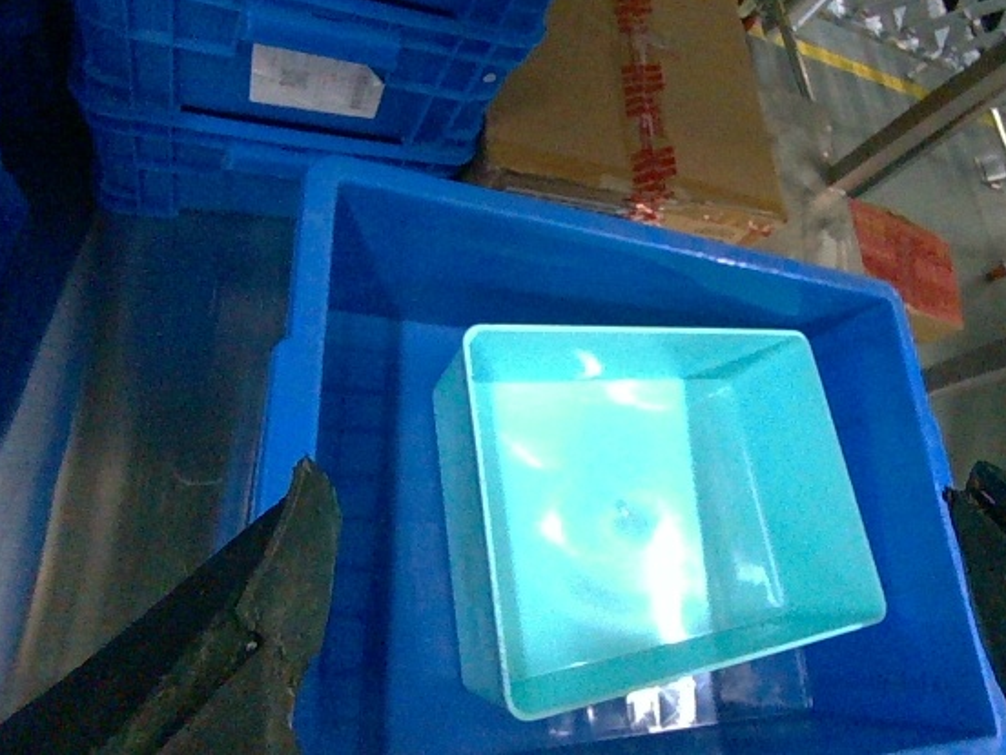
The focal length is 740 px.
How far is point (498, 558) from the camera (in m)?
0.55
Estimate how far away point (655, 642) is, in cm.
58.2
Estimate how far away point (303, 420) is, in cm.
35.4
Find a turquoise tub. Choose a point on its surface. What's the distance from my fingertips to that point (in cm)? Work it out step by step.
Where the fingertips would meet: at (652, 503), depth ~ 10.0 cm
Turquoise tub: at (653, 509), depth ~ 62.8 cm
Ahead = object depth - fingertip depth = 62.8 - 10.0 = 52.8 cm
Right of the fingertips ~ 4.7 cm
Down from the fingertips ~ 12.5 cm
Total distance = sqrt(ahead**2 + right**2 + down**2) = sqrt(52.8**2 + 4.7**2 + 12.5**2) = 54.5 cm
